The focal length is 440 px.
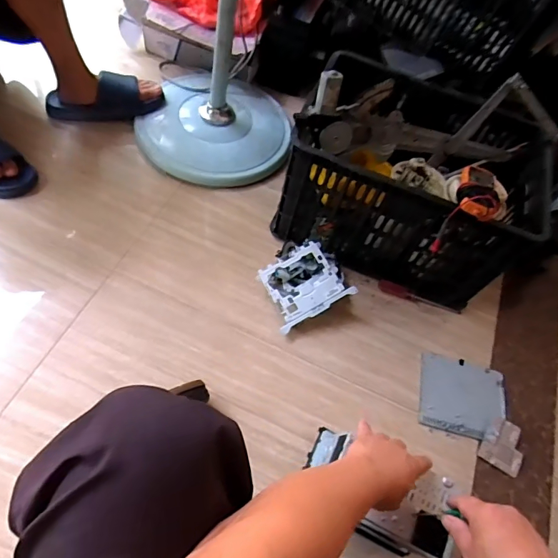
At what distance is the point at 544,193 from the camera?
0.83 m

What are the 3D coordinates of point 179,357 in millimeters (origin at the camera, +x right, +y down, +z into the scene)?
(-186, 147, 831)

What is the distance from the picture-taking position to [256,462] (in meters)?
0.76

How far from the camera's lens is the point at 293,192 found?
2.910 ft

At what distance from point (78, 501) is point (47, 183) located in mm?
893

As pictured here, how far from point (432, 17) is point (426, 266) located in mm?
613

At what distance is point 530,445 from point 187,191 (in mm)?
917

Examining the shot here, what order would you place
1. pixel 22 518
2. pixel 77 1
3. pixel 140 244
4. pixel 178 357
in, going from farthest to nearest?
pixel 77 1 → pixel 140 244 → pixel 178 357 → pixel 22 518

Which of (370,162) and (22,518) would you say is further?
(370,162)

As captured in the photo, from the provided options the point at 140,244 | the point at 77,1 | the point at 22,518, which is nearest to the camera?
the point at 22,518

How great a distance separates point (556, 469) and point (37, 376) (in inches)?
39.83

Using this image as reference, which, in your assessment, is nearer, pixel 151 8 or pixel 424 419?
pixel 424 419

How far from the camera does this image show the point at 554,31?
3.299ft

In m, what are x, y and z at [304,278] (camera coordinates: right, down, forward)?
(0.055, -0.002, 0.954)

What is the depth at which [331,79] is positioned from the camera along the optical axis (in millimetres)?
749

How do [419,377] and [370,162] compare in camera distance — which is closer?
[419,377]

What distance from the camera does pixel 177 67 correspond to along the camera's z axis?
49.85 inches

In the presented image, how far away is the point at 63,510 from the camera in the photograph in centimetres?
29.3

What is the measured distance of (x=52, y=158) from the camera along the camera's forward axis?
3.447 ft

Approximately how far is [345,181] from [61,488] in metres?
0.67

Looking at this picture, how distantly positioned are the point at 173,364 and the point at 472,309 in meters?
0.67

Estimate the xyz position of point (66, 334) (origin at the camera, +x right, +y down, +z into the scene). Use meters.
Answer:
(-0.404, 0.106, 0.842)

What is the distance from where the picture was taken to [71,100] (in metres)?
1.07
